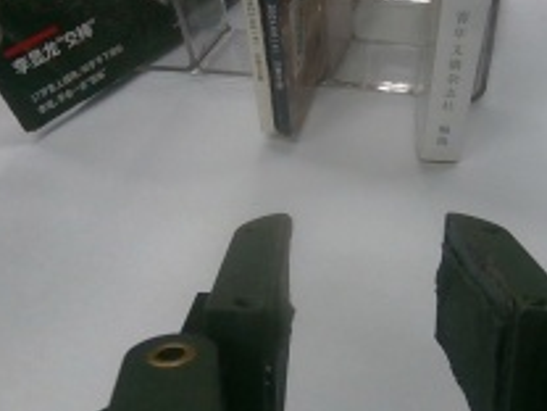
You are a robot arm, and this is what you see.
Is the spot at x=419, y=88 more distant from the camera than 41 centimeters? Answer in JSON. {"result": false}
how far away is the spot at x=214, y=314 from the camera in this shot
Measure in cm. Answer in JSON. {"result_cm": 7.3}
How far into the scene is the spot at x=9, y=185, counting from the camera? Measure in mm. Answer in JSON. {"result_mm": 292}
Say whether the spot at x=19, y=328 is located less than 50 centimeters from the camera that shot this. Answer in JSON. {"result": true}
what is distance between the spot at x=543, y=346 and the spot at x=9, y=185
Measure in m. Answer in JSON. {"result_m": 0.278}
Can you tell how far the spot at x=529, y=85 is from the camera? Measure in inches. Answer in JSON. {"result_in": 11.2}
